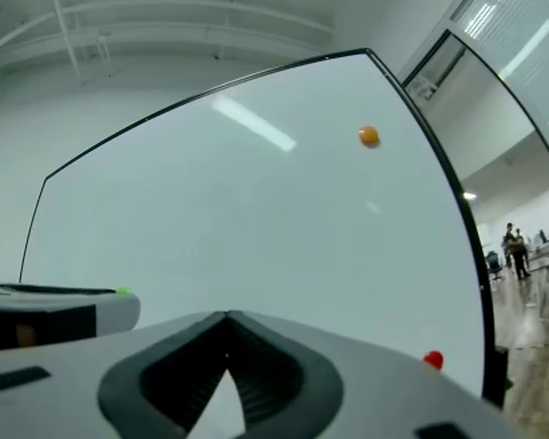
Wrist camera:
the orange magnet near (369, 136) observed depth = 28.9 centimetres
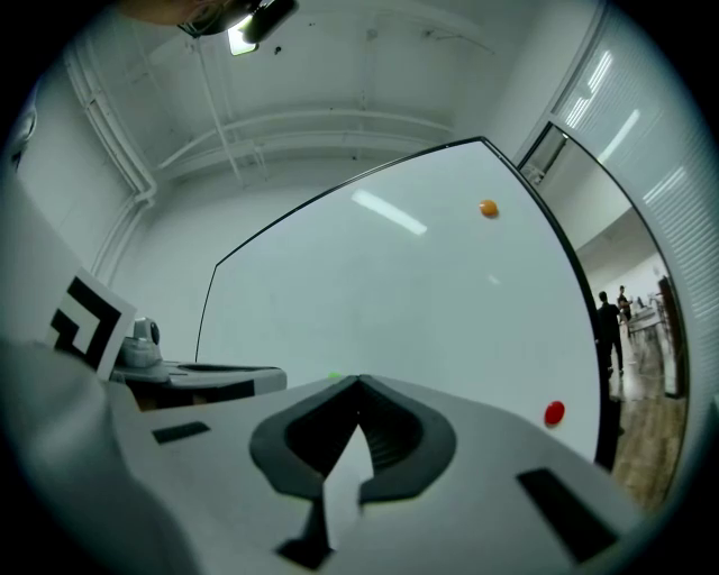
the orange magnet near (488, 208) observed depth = 22.7 centimetres
